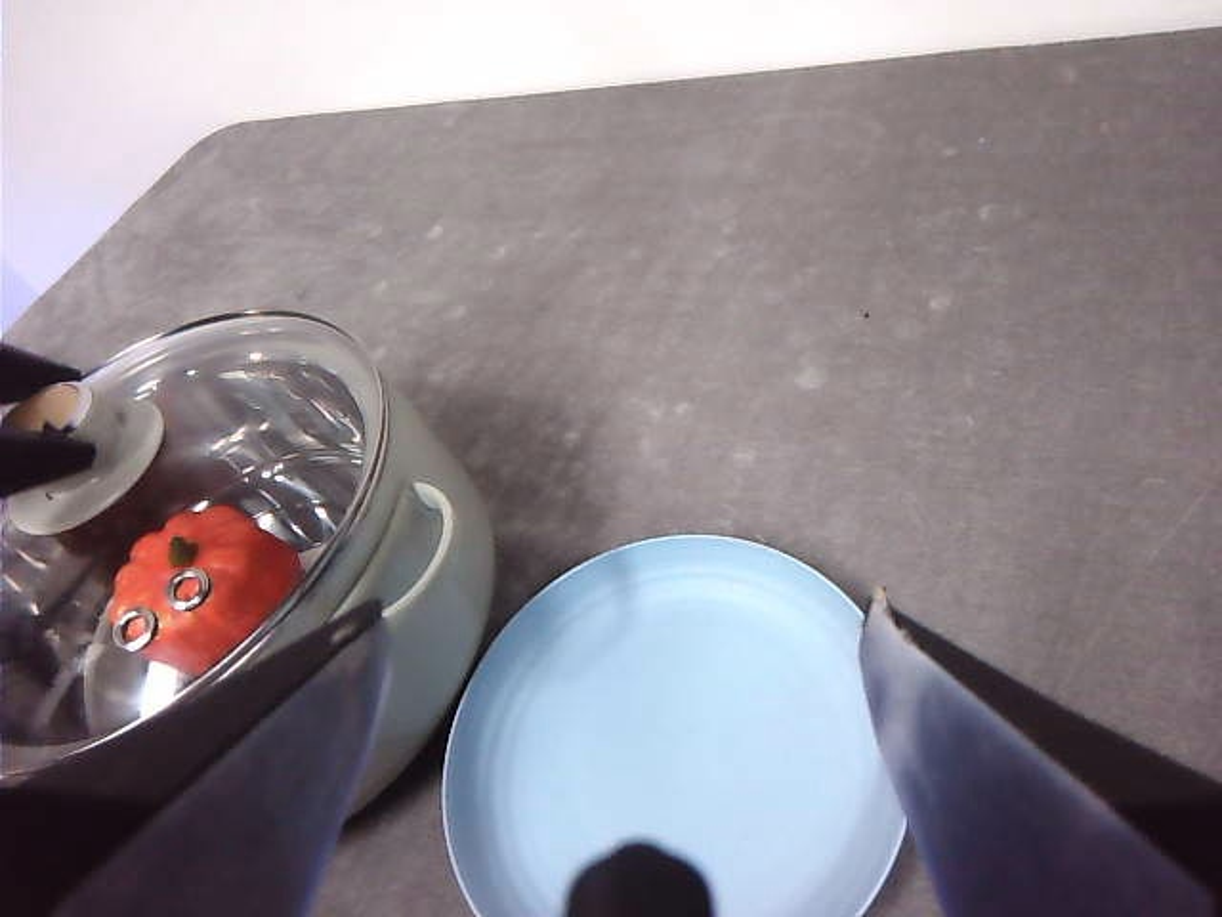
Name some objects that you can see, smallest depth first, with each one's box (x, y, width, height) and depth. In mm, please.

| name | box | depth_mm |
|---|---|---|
| red pumpkin toy | [107, 504, 195, 172] | 380 |
| light blue plate | [443, 535, 462, 382] | 390 |
| white pot | [0, 313, 495, 495] | 470 |

